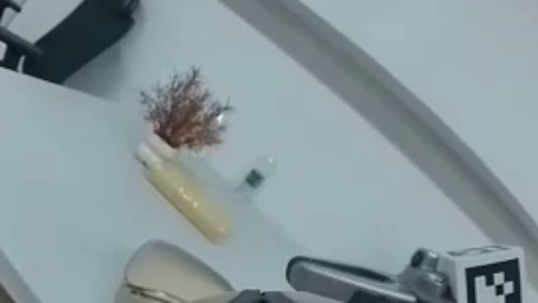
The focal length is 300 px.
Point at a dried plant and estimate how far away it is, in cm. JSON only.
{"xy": [182, 113], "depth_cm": 67.9}
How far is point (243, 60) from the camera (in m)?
1.21
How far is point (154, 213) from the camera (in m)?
0.55
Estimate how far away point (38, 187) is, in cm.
35.5
